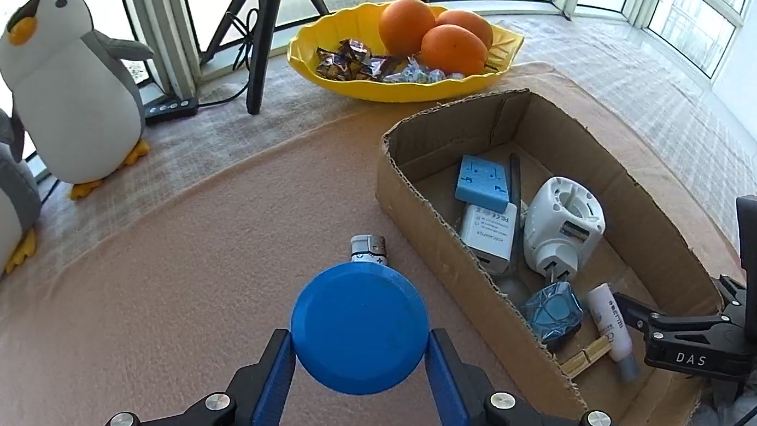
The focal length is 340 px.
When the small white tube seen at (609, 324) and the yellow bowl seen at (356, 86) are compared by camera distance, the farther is the yellow bowl.
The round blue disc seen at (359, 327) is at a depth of 4.3 inches.
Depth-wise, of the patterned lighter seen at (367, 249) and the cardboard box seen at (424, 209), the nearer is the cardboard box.
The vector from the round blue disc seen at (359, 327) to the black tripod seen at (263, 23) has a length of 11.7 inches.
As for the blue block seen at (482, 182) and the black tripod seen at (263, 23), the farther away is the black tripod.
